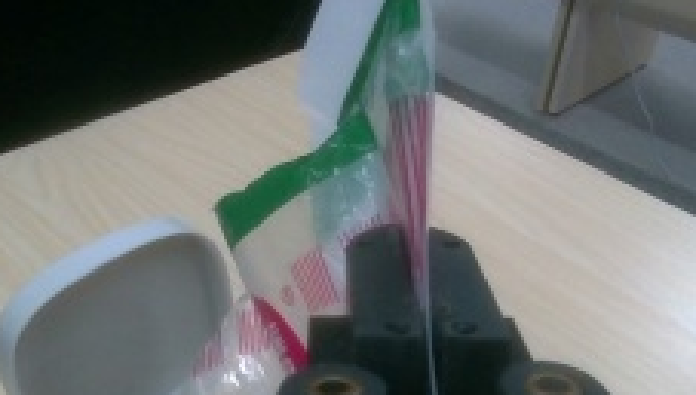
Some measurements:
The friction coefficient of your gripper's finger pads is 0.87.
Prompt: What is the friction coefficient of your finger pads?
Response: 0.87

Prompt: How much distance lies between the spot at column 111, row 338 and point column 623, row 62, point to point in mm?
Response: approx. 2138 mm

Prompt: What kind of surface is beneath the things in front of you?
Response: It is a light tabletop with a wood-grain look.

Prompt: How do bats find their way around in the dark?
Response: Many bats make high-pitched calls and listen for the echoes.

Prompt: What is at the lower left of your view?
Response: A pale, rounded container or lid

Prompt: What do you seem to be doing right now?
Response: Gripping and moving a plastic packet

